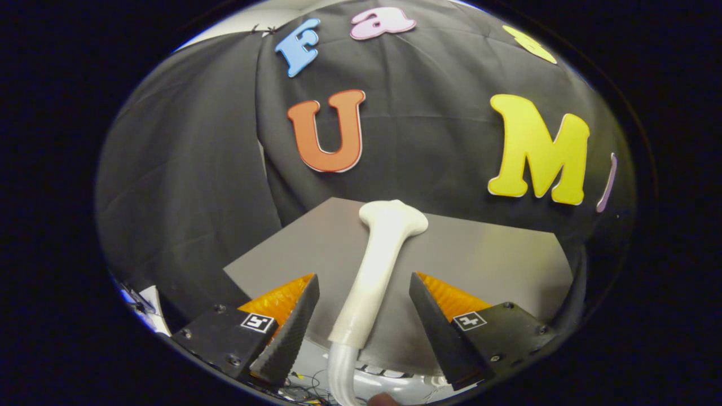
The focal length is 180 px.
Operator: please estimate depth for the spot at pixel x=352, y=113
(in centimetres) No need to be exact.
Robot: 47 centimetres.
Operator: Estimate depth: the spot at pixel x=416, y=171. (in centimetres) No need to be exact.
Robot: 49 centimetres.
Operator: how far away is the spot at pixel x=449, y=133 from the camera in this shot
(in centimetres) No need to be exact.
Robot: 40 centimetres.
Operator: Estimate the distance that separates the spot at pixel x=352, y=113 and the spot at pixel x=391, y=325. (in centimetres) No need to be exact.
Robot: 55 centimetres.
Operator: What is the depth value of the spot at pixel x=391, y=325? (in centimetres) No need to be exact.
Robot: 12 centimetres.
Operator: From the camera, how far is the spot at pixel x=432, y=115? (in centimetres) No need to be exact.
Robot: 39 centimetres.
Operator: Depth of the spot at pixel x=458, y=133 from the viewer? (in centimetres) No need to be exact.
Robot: 38 centimetres.
